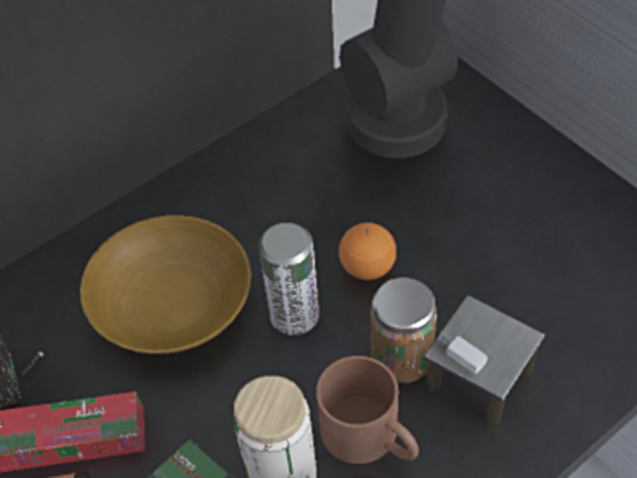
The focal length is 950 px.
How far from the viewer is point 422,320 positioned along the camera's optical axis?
0.91m

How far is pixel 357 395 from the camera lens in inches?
38.48

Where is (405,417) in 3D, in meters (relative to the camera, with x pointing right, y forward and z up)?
(0.089, 0.965, -0.184)

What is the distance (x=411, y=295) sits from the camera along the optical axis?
3.044 ft

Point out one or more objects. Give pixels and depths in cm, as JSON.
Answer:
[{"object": "jar", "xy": [275, 440], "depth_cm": 79.8}, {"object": "mug", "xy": [358, 403], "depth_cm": 97.4}]

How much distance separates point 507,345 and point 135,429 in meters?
0.38

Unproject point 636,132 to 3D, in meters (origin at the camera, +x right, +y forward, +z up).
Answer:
(0.367, 1.094, 0.124)

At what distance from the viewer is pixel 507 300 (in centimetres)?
104.9

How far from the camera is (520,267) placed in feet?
3.53

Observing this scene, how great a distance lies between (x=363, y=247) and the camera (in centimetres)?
103.5

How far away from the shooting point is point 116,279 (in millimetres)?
1074

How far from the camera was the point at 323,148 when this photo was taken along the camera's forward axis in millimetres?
1204

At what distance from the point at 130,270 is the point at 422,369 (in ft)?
1.15
